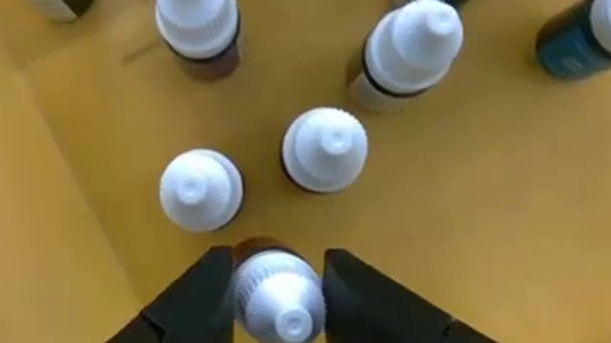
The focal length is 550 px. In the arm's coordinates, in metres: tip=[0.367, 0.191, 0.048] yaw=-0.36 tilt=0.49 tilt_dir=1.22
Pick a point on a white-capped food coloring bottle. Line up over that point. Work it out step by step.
White-capped food coloring bottle: at (277, 298)
Where the gripper would land: (287, 277)
Gap right in the picture: about -0.002 m
Gap up in the picture: about -0.003 m
Picture right, in the arm's axes = (cos(yaw), sin(yaw)) = (cos(-0.36), sin(-0.36)) = (0.936, -0.352)
Picture up, in the arm's axes = (-sin(yaw), cos(yaw)) = (0.352, 0.936)
Move = gap right * picture right + gap up * picture up = -0.002 * (0.936, -0.352) + (-0.003) * (0.352, 0.936) = (-0.003, -0.002) m
Target = tip + move = (0.367, 0.191) + (-0.003, -0.002) = (0.364, 0.189) m
Distance to move = sqrt((-0.003)^2 + (-0.002)^2) = 0.004 m
Lined up already (within 0.02 m)? 0.004 < 0.02, so yes
